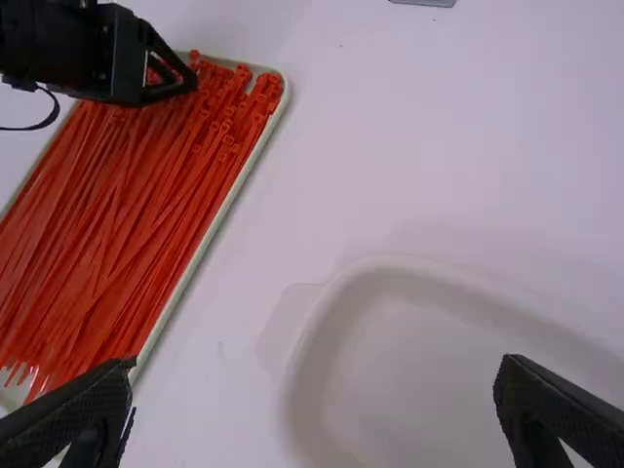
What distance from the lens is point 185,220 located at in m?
0.329

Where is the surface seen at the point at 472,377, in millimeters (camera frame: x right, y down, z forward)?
(97, 85, 231)

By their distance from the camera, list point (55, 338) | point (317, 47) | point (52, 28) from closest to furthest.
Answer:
point (52, 28) < point (55, 338) < point (317, 47)

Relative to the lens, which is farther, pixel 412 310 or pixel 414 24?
pixel 414 24

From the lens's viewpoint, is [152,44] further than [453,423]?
Yes

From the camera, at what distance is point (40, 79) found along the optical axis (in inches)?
10.21

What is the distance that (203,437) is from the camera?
273 millimetres

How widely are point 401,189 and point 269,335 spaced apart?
0.478 feet

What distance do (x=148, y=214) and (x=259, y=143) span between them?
0.119 m

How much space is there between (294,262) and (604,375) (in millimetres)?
203

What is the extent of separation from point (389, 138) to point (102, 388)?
0.904 ft

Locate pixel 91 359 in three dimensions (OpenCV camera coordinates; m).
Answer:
(-0.183, 0.099, 0.312)

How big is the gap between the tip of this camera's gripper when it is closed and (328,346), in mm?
159

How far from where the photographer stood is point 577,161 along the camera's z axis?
25.9 cm

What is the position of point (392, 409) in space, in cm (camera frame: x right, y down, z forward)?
(5.0, 10.7, 23.9)

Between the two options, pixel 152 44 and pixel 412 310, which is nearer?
pixel 412 310

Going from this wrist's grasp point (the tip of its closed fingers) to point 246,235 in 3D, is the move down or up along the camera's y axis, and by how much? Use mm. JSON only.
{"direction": "up", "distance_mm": 37}

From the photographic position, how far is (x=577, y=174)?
0.256 metres

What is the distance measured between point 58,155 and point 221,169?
0.716 feet

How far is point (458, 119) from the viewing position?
0.973 ft

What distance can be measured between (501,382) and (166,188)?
31.9 cm

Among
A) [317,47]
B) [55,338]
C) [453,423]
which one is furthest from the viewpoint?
[317,47]

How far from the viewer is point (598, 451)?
2.46 inches

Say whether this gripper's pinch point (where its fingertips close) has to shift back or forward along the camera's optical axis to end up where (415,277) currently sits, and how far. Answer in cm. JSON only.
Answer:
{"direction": "forward", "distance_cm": 14.0}

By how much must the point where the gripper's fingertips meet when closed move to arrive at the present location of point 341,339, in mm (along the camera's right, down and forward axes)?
(18, 33, 163)

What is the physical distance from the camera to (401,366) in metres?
0.246

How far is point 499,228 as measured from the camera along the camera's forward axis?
25.9cm
